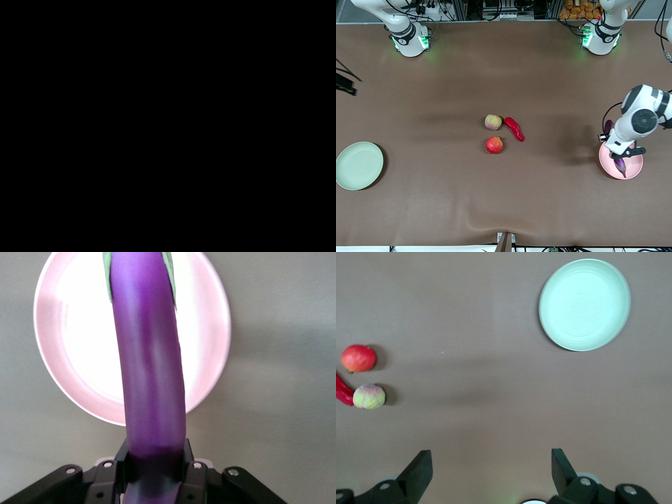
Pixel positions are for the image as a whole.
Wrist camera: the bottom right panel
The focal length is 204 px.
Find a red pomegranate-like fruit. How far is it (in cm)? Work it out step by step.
Position in the image: (358, 358)
Edge pixels: (358, 344), (358, 371)
Size in pixels = 371 - 344 = 27 px
True size ≈ 7.4 cm
Depth = focal length × true size / size in pixels = 204 × 7.4 / 27 = 55.9 cm
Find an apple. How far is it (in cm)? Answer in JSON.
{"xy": [369, 397], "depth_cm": 55.5}
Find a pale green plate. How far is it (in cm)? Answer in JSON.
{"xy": [584, 304], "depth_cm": 53.1}
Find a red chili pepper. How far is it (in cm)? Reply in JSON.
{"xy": [343, 391], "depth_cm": 59.4}
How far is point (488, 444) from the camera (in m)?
0.642
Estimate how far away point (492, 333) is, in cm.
56.3
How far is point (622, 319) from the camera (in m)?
0.523
